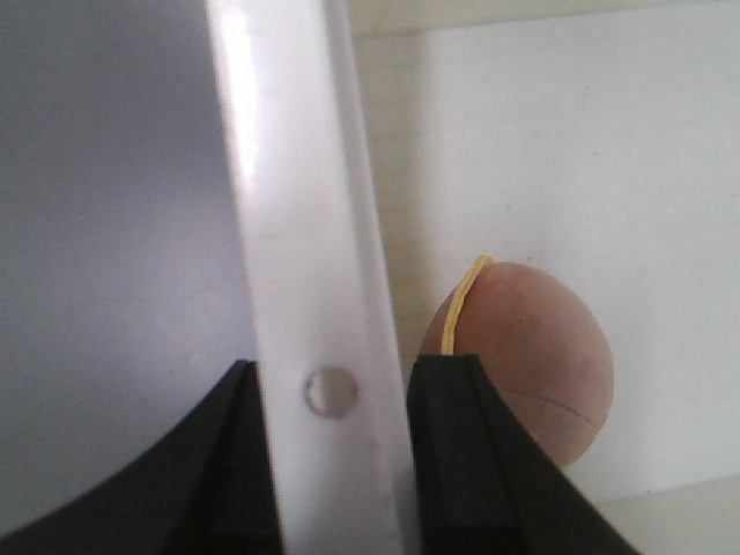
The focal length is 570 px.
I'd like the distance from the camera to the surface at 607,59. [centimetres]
31.2 cm

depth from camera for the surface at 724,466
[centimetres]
30.6 cm

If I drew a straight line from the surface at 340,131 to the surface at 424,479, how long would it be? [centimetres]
5.0 cm

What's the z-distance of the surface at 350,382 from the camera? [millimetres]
74 mm

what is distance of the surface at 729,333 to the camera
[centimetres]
31.0 cm

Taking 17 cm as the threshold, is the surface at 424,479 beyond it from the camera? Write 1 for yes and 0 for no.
0

